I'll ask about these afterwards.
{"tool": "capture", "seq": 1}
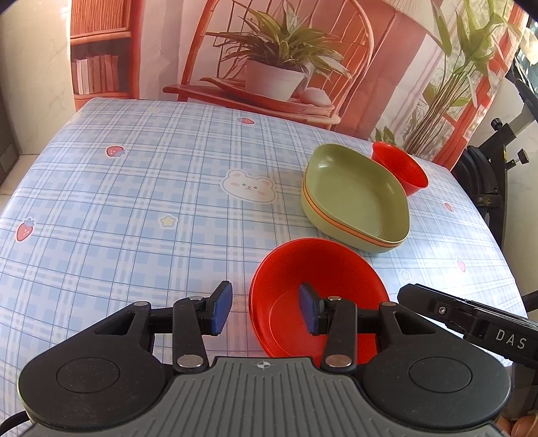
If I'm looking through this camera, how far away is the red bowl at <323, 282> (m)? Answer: 0.207 m
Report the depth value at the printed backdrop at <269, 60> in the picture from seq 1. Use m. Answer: 0.475 m
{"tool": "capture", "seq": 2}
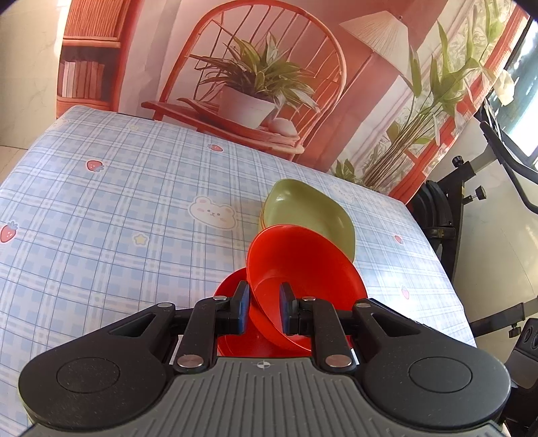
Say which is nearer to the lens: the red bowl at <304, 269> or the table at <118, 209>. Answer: the red bowl
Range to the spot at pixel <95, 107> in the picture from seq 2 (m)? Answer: 0.481 m
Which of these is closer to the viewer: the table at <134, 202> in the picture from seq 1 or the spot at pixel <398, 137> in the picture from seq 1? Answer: the table at <134, 202> in the picture from seq 1
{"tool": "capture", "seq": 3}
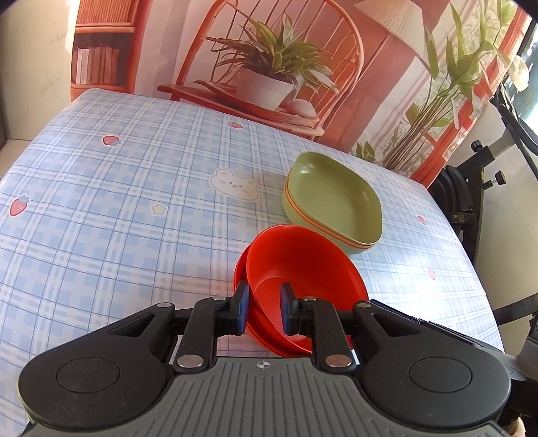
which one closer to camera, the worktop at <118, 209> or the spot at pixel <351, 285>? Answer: the spot at pixel <351, 285>
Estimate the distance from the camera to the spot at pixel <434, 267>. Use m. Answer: 0.394 m
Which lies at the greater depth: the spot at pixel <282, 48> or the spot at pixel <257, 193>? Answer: the spot at pixel <282, 48>
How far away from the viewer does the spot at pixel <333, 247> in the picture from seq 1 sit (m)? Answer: 0.200 m
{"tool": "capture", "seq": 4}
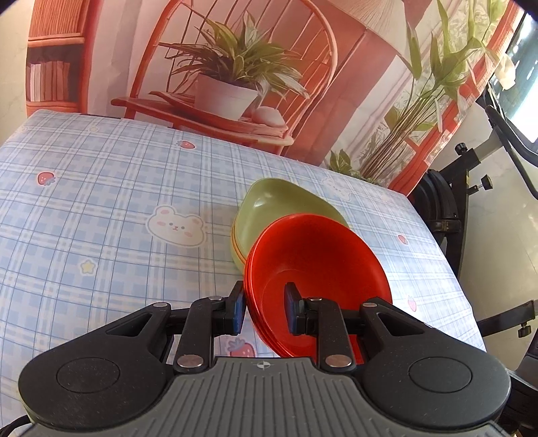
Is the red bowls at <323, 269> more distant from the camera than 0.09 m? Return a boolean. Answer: true
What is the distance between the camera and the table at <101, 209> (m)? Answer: 0.237 m
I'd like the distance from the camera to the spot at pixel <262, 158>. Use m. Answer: 0.440 m
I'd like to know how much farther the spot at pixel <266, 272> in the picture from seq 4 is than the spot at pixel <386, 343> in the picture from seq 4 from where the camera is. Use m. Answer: 0.104 m
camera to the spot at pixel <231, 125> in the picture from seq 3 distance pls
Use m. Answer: 0.427 m
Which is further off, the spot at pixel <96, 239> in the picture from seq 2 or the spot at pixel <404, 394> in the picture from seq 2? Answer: the spot at pixel <96, 239> in the picture from seq 2
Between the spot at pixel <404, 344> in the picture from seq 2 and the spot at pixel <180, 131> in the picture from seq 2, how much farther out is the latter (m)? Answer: 0.381 m
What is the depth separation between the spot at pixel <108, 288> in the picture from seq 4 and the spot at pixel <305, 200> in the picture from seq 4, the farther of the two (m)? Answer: 0.134 m
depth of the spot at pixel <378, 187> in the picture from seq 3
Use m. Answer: 0.492 m
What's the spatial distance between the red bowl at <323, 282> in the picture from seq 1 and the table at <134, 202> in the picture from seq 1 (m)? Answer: 0.206 m
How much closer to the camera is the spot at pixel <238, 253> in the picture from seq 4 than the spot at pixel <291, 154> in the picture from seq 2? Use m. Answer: 0.476 m
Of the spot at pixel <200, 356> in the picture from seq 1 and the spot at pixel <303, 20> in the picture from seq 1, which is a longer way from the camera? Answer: the spot at pixel <303, 20> in the picture from seq 1
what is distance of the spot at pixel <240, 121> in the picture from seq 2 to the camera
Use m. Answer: 0.599 m
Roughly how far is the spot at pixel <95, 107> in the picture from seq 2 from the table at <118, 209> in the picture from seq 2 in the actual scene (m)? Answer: 0.437 m
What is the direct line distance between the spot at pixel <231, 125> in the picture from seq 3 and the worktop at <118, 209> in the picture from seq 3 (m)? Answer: 0.273 m
